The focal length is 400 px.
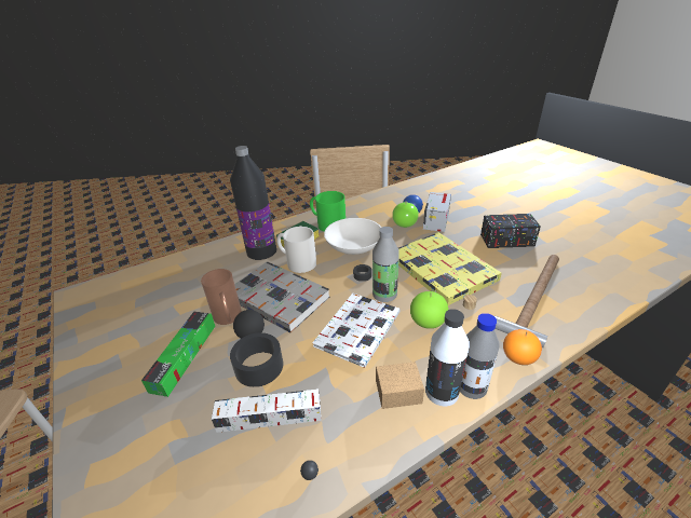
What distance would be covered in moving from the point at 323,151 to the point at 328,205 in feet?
3.33

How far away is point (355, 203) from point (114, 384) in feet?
2.92

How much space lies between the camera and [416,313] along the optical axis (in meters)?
0.85

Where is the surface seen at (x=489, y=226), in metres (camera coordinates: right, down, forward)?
(0.402, -0.092, 1.105)

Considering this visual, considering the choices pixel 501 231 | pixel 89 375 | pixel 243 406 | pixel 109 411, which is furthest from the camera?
pixel 501 231

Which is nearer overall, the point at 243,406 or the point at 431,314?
the point at 243,406

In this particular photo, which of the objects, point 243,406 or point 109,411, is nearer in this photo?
point 243,406

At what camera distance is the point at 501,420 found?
1714 millimetres

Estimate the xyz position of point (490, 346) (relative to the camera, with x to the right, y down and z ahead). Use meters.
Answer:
(0.242, 0.147, 0.660)

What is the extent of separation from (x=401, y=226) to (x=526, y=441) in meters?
1.11

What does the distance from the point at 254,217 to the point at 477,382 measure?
673 mm

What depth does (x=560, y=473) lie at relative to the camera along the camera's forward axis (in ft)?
5.01

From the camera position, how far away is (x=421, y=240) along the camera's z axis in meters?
1.13

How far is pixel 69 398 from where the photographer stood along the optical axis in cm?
77.1

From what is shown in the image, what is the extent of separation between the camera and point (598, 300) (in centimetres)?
93.5

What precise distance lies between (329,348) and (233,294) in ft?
0.83

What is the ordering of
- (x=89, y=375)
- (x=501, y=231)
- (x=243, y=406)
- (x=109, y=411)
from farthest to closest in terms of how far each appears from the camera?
(x=501, y=231), (x=89, y=375), (x=109, y=411), (x=243, y=406)

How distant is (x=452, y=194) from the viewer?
1.41 m

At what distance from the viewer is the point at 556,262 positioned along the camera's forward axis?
1.03 m

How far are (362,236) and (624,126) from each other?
1.14 metres

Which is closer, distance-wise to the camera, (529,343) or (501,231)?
(529,343)

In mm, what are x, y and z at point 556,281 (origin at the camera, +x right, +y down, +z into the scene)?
(532, 56, 998)

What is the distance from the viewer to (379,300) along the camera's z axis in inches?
37.88
